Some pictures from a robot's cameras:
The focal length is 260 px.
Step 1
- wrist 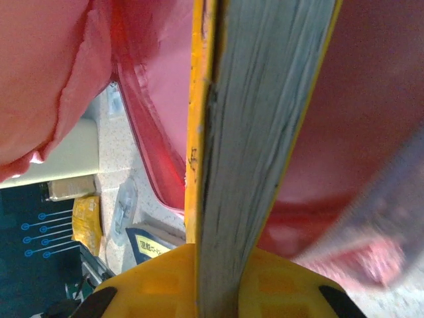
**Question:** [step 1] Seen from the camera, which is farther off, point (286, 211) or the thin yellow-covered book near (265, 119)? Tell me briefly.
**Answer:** point (286, 211)

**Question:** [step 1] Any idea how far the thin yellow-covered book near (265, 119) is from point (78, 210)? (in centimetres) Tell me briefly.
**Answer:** It's about 63.7 centimetres.

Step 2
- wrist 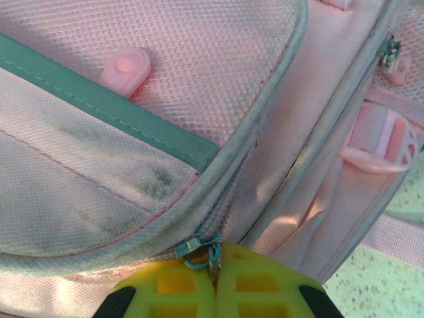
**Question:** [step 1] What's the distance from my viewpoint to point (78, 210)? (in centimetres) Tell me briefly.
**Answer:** Estimated at 59.1 centimetres.

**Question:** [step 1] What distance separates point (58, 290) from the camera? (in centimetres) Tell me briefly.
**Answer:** Its depth is about 74.8 centimetres.

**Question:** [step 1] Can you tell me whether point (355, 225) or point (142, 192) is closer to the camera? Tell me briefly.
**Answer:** Point (355, 225) is the nearer one.

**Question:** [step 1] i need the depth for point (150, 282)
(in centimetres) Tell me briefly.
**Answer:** Roughly 7.2 centimetres from the viewpoint.

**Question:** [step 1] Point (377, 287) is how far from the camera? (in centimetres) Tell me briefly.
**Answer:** Roughly 16.6 centimetres.

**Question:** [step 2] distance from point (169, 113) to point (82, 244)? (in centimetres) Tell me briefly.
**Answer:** roughly 4.6 centimetres

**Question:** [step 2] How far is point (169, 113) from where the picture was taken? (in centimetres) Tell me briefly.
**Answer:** 8.4 centimetres, roughly.

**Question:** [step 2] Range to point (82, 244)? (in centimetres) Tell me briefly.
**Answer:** I'd estimate 7.2 centimetres.

